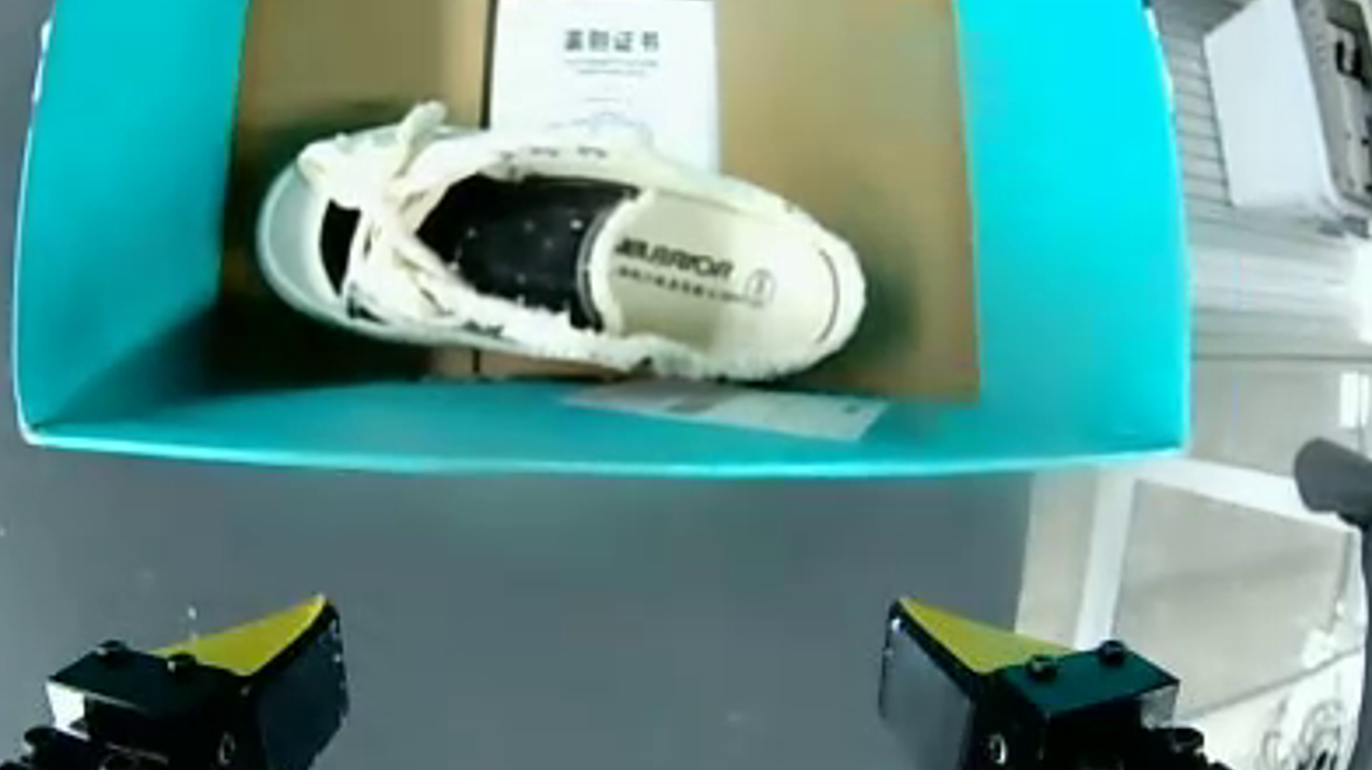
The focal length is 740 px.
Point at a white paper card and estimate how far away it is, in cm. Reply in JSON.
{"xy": [603, 68], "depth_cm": 34.4}
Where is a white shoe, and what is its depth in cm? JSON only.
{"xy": [603, 253], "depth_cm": 25.6}
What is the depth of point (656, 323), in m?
0.305
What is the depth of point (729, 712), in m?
0.351
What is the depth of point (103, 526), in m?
0.348
